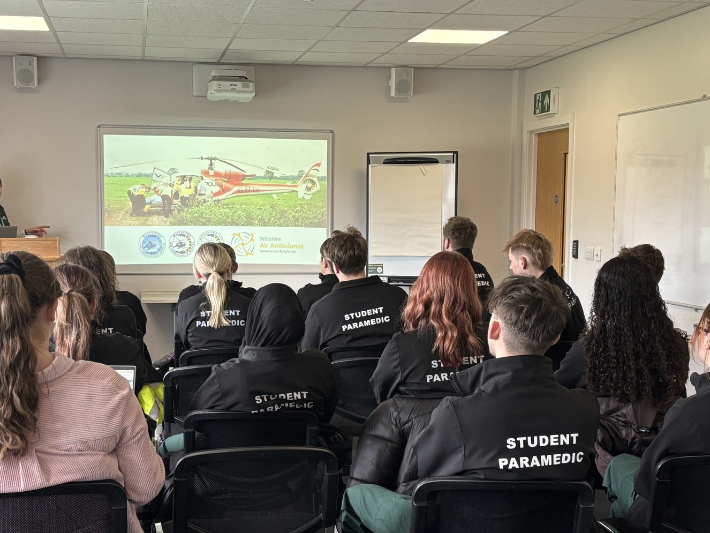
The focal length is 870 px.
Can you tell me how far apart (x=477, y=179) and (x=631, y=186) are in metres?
2.21

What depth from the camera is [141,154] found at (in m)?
7.68

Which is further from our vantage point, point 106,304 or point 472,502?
point 106,304

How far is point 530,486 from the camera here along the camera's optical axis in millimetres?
2010

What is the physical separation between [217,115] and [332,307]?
438cm

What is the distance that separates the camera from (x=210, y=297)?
3.88 m

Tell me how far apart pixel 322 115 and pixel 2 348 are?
6313mm

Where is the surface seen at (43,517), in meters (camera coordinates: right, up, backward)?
(-0.71, -0.57, -1.92)

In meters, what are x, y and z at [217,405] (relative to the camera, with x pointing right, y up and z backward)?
(-0.45, -0.45, -2.80)

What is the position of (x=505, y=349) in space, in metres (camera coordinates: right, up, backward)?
(0.39, -0.22, -2.25)

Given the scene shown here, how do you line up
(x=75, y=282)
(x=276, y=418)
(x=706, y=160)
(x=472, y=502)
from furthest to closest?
(x=706, y=160) > (x=75, y=282) > (x=276, y=418) > (x=472, y=502)

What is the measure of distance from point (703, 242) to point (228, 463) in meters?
4.12

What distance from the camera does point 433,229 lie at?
802 centimetres

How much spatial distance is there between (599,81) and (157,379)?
4547mm

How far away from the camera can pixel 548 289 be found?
234cm

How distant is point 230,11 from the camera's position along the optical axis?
5629 mm

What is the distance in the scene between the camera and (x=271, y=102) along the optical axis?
7910 mm

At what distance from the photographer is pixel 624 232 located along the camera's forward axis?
6399 millimetres

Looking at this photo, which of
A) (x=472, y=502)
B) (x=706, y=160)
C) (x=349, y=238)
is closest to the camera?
(x=472, y=502)

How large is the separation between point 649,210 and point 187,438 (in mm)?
4367

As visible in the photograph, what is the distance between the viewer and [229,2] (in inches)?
211

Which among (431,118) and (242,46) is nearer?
(242,46)

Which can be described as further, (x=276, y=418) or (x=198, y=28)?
(x=198, y=28)
